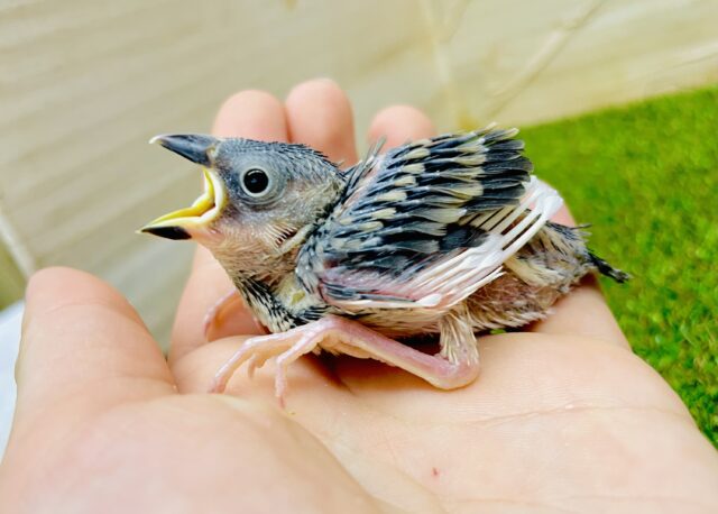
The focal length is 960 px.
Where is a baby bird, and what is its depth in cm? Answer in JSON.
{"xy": [380, 248], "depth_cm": 14.5}
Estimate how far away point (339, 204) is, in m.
0.15
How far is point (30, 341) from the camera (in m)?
0.14
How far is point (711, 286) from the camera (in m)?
0.19
